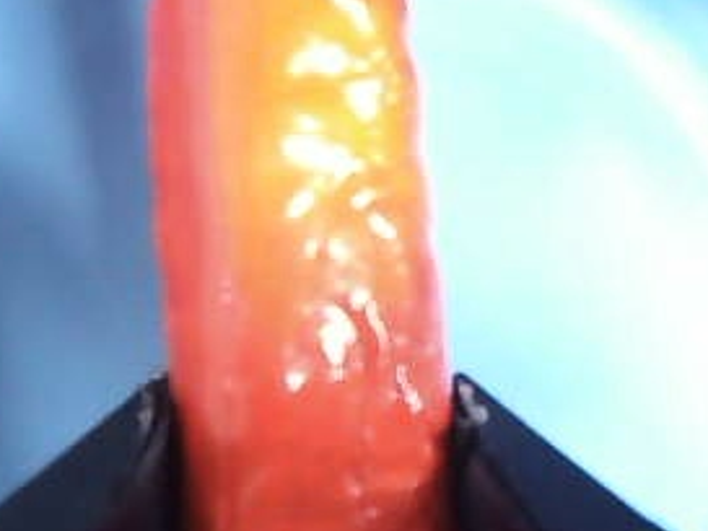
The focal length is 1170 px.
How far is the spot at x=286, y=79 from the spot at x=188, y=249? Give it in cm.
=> 1.9
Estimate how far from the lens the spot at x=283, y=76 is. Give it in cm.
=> 11.5
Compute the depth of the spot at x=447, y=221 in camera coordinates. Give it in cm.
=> 29.7
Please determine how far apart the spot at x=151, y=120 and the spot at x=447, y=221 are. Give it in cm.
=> 17.6
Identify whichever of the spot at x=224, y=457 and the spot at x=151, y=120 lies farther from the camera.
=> spot at x=151, y=120
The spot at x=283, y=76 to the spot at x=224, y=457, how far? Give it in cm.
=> 3.7
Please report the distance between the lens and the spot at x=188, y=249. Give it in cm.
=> 11.6
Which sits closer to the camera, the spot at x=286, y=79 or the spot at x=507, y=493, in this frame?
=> spot at x=507, y=493
